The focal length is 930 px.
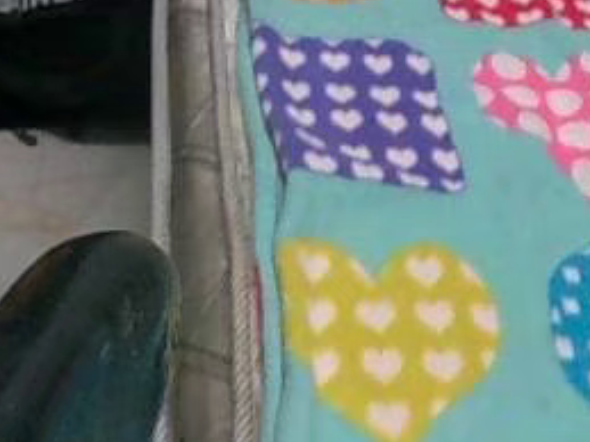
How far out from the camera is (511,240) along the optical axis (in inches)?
19.89

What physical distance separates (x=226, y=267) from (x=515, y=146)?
0.202 meters

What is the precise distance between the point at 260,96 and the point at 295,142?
4.7 cm

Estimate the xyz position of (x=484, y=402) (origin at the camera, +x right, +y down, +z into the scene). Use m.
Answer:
(0.090, 0.086, 0.429)

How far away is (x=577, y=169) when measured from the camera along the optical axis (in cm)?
55.4

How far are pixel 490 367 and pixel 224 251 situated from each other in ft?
0.490

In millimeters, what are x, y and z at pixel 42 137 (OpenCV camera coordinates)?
(-283, -94, 1086)

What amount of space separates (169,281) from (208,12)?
1.773ft

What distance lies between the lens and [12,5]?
39.99 inches

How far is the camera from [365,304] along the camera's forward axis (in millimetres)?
460

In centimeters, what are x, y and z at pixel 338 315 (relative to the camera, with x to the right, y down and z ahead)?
(2.2, 4.6, 45.3)

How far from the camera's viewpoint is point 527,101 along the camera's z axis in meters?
0.593

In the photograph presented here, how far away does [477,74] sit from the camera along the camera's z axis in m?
0.604

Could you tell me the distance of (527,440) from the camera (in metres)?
0.417

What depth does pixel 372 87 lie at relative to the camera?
0.576m

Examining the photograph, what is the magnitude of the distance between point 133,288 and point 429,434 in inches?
13.64

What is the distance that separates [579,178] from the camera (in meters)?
0.550
